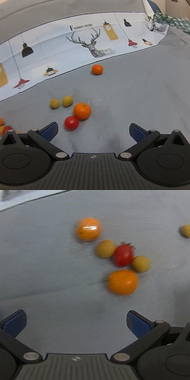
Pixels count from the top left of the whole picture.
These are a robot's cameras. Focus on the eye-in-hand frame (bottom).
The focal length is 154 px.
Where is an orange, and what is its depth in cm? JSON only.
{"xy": [88, 229], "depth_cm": 22.3}
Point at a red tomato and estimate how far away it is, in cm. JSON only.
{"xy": [123, 255], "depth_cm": 20.9}
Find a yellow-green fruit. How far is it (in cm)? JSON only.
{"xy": [106, 249], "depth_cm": 21.9}
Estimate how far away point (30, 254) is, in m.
0.250
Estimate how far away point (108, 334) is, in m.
0.195
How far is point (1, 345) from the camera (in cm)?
6.7
